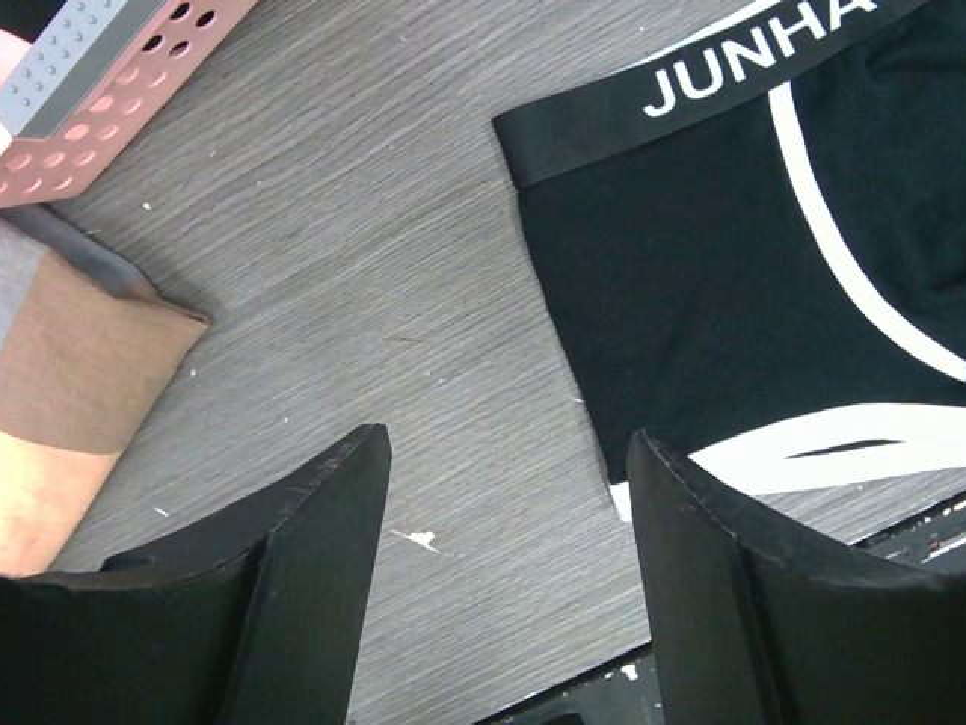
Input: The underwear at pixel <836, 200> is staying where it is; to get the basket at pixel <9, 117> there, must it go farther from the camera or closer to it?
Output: farther
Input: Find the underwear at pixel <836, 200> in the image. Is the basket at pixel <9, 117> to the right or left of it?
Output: left
